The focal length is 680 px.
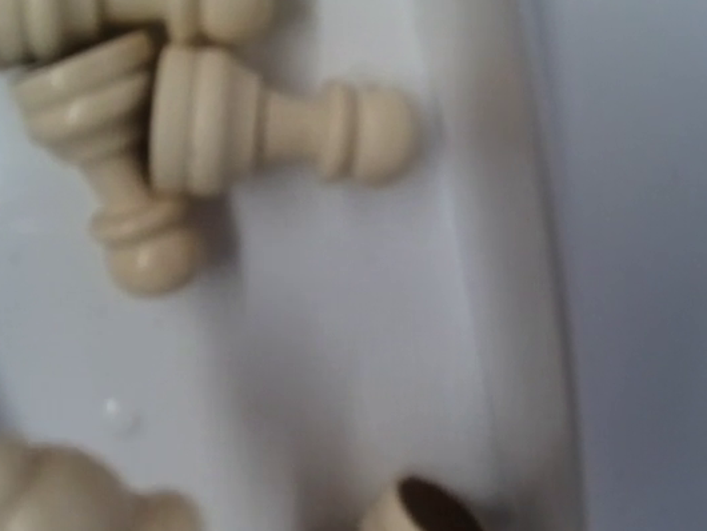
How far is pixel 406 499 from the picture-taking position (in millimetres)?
87

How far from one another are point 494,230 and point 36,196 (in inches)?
2.20

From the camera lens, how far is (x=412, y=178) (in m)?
0.080

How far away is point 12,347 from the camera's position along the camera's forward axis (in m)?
0.082

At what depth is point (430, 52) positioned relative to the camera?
0.076m

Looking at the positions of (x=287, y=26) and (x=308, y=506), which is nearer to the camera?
(x=287, y=26)

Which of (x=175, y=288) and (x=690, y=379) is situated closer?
(x=175, y=288)

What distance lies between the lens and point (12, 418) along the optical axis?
0.278 ft

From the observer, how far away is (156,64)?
67mm

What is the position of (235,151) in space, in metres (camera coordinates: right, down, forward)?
(-0.012, -0.012, 0.068)

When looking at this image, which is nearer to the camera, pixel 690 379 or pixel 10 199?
pixel 10 199

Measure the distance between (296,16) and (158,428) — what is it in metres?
0.055

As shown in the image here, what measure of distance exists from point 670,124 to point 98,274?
7.5cm

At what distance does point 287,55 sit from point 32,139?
29mm

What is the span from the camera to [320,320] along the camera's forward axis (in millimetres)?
86

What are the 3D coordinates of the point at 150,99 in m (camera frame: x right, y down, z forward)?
(-0.021, -0.017, 0.067)

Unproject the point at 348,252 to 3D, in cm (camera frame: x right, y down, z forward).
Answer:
(-0.1, -0.2, 8.2)

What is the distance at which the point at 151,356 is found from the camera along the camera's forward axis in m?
0.084

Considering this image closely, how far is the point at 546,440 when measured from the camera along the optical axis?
0.317ft

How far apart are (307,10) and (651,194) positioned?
5.1cm
